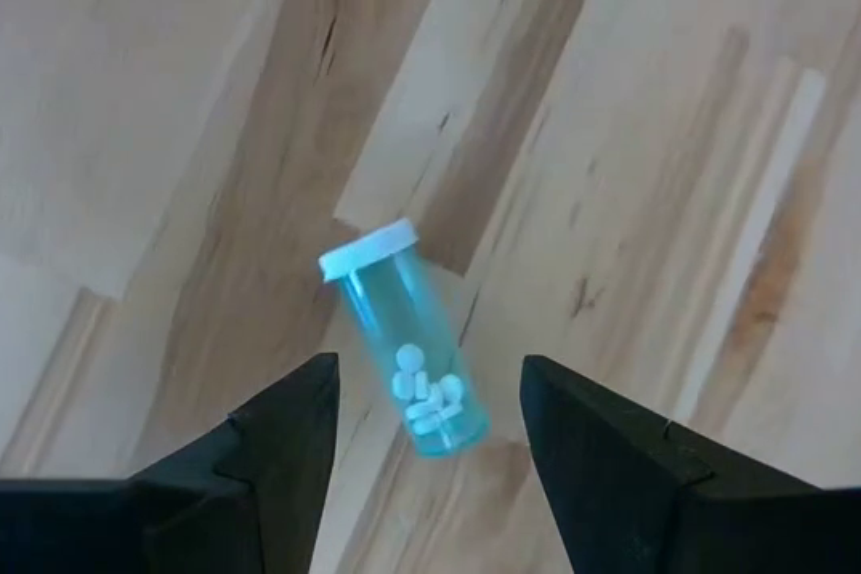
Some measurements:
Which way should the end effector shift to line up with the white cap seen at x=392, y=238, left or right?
left
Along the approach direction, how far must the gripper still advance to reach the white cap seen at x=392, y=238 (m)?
0.047
